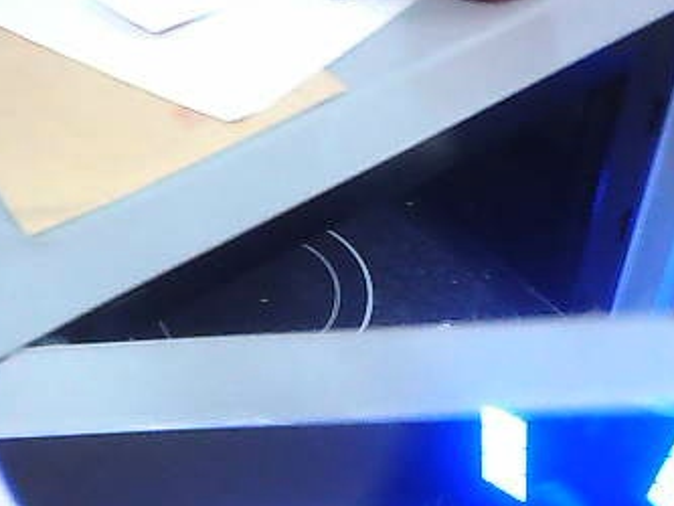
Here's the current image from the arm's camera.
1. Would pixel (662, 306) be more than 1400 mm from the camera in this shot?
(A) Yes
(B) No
B
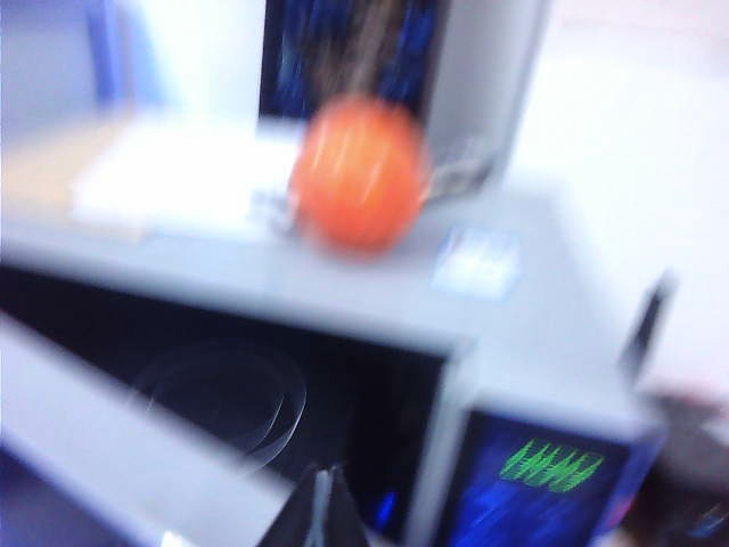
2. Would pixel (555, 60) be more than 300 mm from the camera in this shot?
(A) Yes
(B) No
A
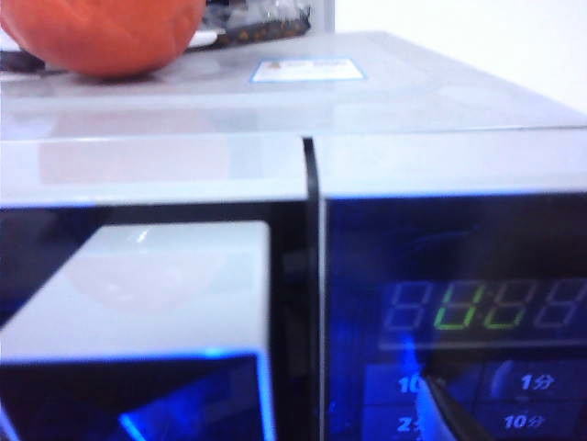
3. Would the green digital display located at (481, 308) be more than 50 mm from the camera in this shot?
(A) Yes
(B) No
A
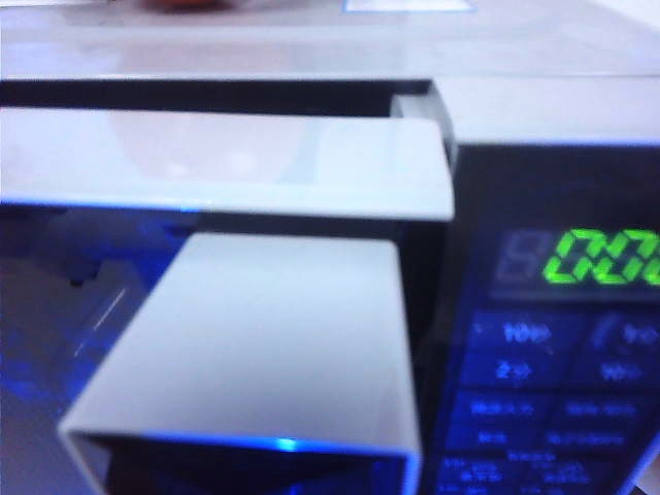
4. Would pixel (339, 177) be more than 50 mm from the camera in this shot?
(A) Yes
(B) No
A
